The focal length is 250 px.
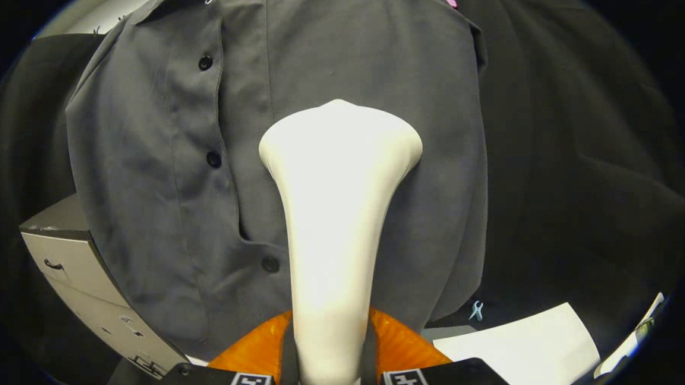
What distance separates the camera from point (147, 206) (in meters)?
0.194

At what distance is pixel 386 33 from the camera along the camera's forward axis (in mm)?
158

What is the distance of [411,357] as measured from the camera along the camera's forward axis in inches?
3.12

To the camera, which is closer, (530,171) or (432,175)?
(432,175)

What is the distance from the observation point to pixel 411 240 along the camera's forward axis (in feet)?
0.656

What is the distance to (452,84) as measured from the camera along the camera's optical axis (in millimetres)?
165

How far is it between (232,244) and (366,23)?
24.5cm

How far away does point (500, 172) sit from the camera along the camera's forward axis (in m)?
0.836

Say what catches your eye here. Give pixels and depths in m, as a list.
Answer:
- steamer (335, 228): 0.117 m

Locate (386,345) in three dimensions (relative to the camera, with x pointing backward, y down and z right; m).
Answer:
(-0.092, 0.082, 0.022)

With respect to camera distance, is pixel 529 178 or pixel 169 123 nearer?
pixel 169 123

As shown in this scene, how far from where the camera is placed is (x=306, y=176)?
0.127m

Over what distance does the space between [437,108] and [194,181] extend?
21.4cm

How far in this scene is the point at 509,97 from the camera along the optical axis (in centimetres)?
72.0

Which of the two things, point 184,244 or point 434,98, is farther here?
point 184,244

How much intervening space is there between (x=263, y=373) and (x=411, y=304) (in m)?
0.186

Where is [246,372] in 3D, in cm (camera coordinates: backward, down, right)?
(-6.5, 8.2, -3.7)

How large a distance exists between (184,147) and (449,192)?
230 millimetres
